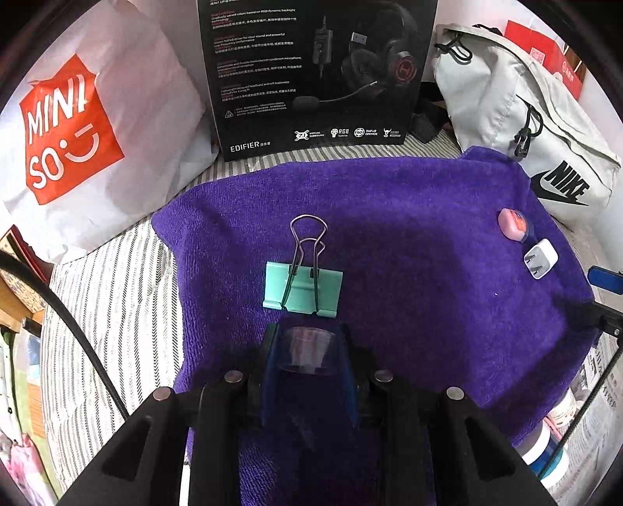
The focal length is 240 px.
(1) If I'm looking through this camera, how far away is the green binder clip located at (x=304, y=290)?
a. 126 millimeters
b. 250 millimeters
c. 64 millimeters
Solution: a.
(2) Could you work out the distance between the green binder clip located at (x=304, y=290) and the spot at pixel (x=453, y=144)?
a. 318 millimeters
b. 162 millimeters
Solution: a.
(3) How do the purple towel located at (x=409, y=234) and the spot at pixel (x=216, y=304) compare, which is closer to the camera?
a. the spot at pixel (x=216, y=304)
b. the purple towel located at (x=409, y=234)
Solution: a.
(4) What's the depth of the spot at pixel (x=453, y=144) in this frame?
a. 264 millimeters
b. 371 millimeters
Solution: a.
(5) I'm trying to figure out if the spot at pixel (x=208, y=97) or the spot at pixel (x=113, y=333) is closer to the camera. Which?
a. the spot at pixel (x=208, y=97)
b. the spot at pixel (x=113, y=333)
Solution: b.
